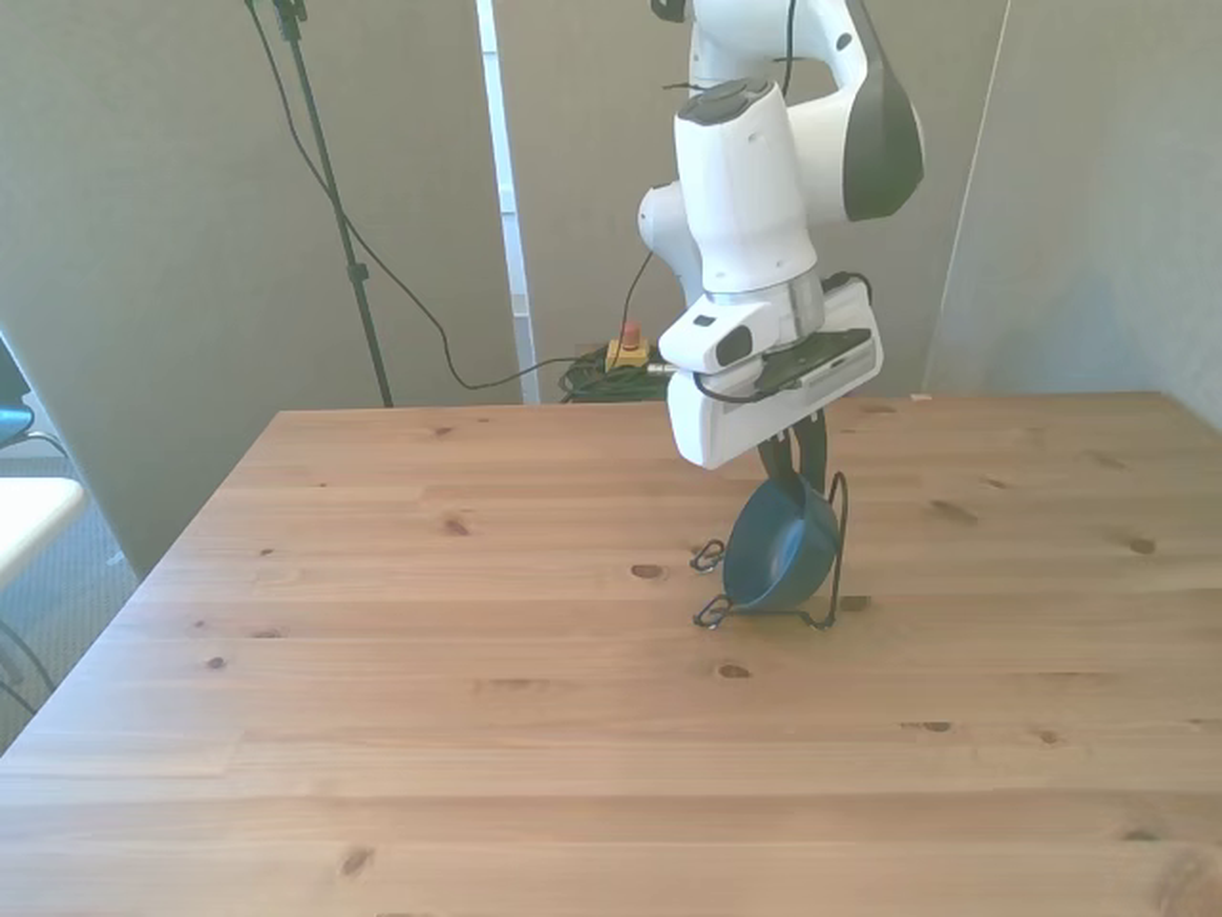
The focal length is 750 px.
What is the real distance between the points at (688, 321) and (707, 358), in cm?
5.5
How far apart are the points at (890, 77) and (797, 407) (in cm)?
25.6
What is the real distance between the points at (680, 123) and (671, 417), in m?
0.211
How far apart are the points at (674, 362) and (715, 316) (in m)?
0.045
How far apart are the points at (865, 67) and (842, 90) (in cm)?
3.2
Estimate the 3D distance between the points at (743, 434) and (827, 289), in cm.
13.8
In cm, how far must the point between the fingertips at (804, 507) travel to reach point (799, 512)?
2.1
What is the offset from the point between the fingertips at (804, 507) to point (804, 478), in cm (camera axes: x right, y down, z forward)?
-0.1, -2.6, -0.4
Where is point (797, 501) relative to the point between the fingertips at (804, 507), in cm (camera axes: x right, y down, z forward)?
-1.2, -0.6, -2.3
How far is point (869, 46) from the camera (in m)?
0.589
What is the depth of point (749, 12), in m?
0.665
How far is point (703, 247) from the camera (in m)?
0.546
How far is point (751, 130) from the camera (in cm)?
49.1
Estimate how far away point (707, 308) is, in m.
0.572
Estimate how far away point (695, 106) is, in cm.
50.9
